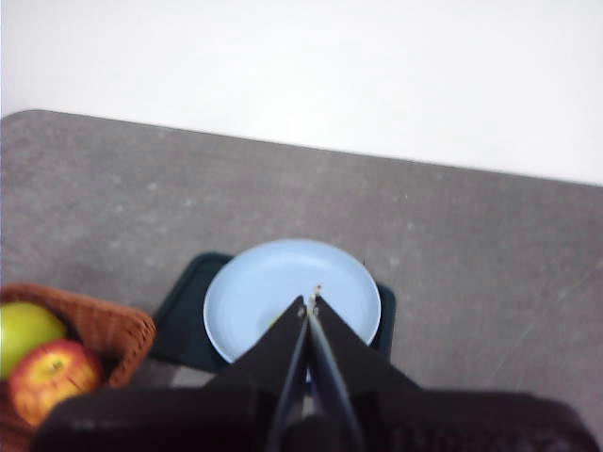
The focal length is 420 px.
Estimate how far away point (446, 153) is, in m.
0.757
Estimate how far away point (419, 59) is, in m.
0.672
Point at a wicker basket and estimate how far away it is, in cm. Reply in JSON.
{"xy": [114, 330], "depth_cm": 43.4}
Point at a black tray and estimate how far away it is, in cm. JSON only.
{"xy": [183, 343], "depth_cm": 46.4}
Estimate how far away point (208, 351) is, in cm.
45.7
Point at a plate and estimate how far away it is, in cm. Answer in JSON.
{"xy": [250, 292], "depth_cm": 51.0}
